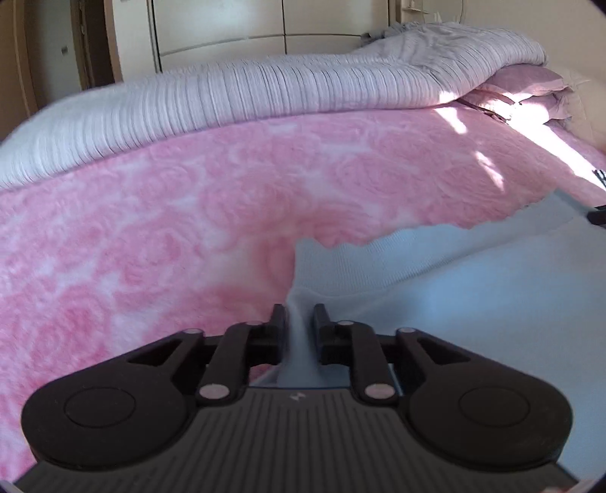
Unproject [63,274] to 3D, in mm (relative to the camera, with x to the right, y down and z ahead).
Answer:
(-236, 32, 213)

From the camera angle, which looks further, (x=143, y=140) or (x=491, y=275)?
(x=143, y=140)

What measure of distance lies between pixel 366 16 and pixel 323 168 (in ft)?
6.732

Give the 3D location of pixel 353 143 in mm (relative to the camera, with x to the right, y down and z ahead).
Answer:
(90, -156, 416)

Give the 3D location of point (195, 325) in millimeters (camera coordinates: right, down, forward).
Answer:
(-66, 54, 172)

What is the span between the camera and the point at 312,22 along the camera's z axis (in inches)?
60.36

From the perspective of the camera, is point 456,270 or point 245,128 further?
point 245,128

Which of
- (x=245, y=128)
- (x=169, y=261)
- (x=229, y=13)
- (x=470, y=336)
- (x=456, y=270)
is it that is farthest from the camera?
(x=229, y=13)

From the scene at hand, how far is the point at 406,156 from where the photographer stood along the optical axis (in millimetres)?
377

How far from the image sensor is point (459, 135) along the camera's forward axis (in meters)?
0.458

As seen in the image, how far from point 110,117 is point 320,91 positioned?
16.96 inches

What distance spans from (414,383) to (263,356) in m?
0.054

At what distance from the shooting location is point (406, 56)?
0.703 meters

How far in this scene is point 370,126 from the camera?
47.5 cm

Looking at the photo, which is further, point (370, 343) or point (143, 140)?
point (143, 140)

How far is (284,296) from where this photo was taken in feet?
0.628

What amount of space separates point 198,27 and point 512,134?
1876 mm

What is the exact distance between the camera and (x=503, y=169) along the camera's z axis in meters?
0.350

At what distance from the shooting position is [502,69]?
549 mm

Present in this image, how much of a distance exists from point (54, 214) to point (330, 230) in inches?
16.02

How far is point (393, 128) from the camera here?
469 mm

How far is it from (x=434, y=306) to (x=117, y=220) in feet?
1.068

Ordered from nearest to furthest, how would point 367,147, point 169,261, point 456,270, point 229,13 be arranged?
1. point 456,270
2. point 169,261
3. point 367,147
4. point 229,13
